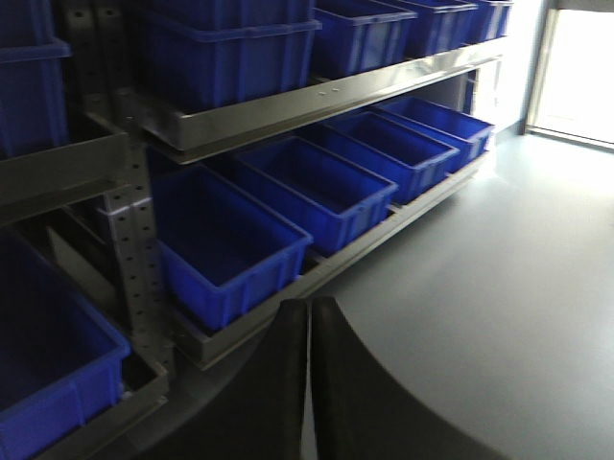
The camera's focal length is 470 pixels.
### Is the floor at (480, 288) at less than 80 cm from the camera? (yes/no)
No

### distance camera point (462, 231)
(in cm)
The camera is 216.8 cm from point (462, 231).

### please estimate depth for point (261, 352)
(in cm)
It's about 9.0 cm away.

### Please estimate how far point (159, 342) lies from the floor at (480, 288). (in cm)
Approximately 118.2 cm.

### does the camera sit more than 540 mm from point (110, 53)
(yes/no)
Yes

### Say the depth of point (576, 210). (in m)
It's roughly 2.558 m from the lens.

